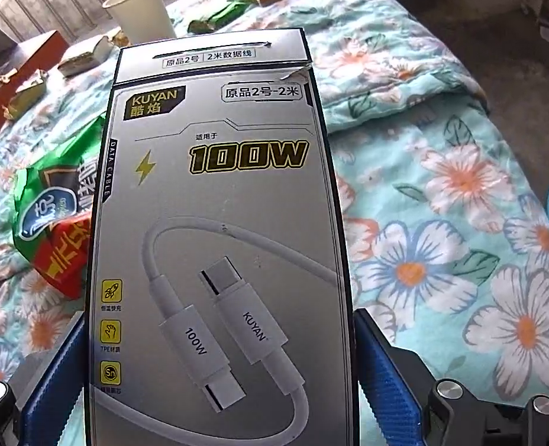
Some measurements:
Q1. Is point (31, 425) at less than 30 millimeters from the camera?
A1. No

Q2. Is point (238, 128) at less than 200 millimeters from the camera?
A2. Yes

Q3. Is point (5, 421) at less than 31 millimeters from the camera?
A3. No

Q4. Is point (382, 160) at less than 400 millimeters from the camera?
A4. Yes

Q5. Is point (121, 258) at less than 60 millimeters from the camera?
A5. No

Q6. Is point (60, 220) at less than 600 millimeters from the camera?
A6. Yes

